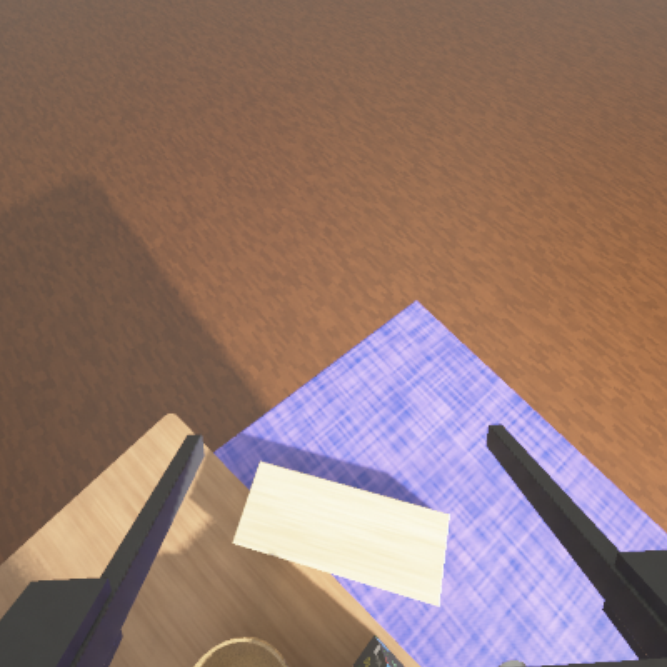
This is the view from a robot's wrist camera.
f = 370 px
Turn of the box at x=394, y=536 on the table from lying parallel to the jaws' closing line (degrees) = 17
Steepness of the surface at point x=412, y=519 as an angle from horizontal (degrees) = 0
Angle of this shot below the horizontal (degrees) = 62
